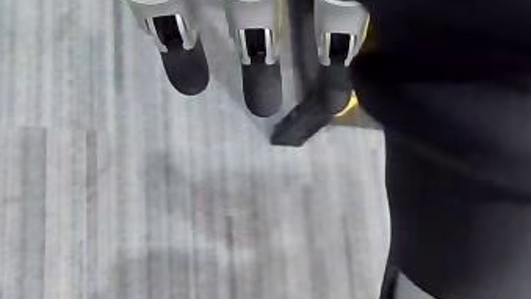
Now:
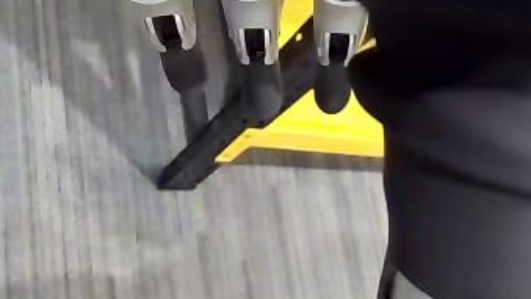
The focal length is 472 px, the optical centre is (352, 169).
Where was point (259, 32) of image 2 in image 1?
on the gripper
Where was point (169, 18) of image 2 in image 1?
on the gripper
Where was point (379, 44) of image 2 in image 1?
on the gripper
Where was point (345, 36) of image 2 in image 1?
on the gripper
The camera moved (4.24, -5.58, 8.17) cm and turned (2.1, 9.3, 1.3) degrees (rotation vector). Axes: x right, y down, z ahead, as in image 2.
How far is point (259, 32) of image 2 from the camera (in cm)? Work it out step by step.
In image 1: it moves with the camera, so can't triangulate
Depth ~ 16.1 cm
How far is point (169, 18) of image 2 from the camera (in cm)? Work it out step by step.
In image 1: it moves with the camera, so can't triangulate
Depth ~ 15.0 cm
